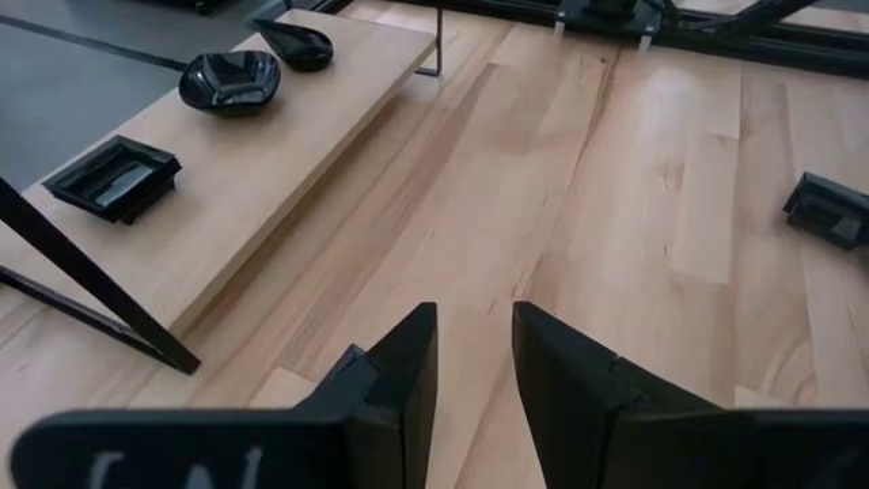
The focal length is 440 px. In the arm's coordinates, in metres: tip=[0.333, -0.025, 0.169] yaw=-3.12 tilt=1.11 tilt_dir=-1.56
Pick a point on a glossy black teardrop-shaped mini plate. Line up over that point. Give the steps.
Glossy black teardrop-shaped mini plate: pixel (300, 42)
Where the gripper would land: below the picture
Error right in the picture ~ -0.143 m
Error up in the picture ~ 0.378 m
Picture right, in the arm's axes = (cos(yaw), sin(yaw)) = (cos(-3.12), sin(-3.12)) = (-1.000, -0.022)
Picture up, in the arm's axes = (-sin(yaw), cos(yaw)) = (0.022, -1.000)
Move = error right * picture right + error up * picture up = -0.143 * (-1.000, -0.022) + 0.378 * (0.022, -1.000) = (0.151, -0.375) m
Goal = tip + move = (0.333, -0.025) + (0.151, -0.375) = (0.484, -0.400) m
Length of the move = sqrt(0.151**2 + (-0.375)**2) = 0.404 m
Lined up already (within 0.02 m)? 0.404 >= 0.02, so no
